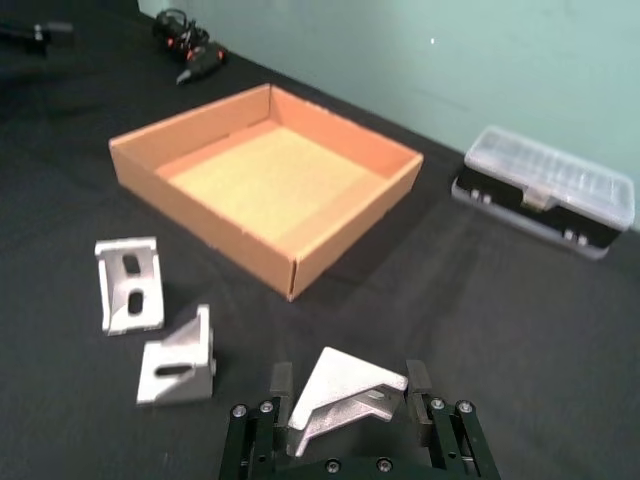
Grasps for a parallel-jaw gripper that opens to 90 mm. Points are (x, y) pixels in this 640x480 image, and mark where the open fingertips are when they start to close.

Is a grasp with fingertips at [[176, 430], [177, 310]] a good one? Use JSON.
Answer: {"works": true}

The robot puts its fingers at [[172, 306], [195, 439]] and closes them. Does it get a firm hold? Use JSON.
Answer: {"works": true}

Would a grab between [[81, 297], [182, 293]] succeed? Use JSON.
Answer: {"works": true}

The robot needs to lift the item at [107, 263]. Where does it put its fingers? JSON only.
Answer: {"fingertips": [[85, 293], [179, 283]]}

